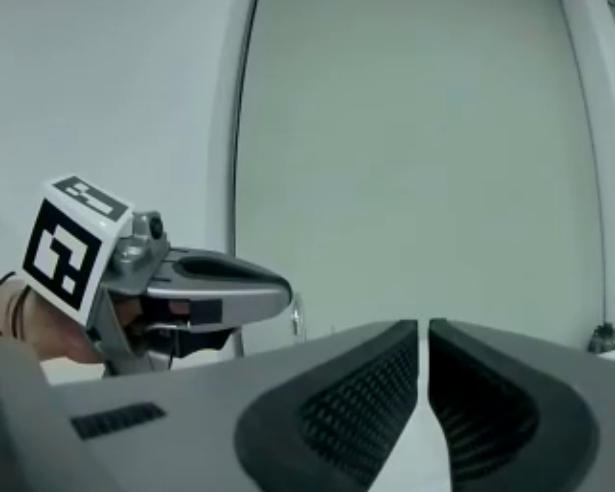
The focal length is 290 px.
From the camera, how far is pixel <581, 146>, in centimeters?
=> 84.4 cm
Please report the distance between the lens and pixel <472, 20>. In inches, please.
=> 33.2 in
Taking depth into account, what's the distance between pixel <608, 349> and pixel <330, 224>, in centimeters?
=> 127.9 cm
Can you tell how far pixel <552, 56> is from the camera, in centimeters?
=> 81.4 cm
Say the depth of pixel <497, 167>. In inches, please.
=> 35.1 in
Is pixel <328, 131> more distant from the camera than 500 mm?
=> yes
